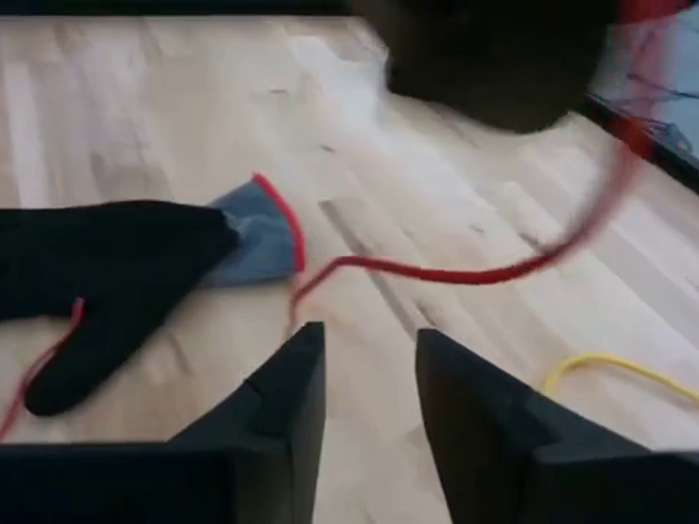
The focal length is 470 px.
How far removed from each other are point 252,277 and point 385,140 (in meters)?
0.202

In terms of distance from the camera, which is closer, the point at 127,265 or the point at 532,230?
the point at 127,265

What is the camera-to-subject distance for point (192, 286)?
24.7cm

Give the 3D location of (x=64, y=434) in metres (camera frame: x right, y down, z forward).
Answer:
(-0.120, 0.073, 0.191)

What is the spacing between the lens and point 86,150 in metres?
0.319

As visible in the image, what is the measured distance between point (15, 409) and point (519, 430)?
215mm

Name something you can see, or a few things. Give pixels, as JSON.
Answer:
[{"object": "red cord", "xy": [446, 272]}]

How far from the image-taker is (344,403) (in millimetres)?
228

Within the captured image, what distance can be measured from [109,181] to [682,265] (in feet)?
1.381

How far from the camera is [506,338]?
0.912ft

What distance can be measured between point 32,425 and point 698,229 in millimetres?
492

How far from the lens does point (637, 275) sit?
34.6 centimetres

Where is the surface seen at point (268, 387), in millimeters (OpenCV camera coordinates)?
(-13, 19, 72)

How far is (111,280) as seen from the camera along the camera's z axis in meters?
0.235

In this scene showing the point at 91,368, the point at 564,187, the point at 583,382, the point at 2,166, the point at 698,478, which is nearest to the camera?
the point at 698,478

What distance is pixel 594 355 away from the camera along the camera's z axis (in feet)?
0.918

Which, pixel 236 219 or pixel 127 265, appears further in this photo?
pixel 236 219

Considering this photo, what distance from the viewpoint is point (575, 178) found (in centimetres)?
42.6
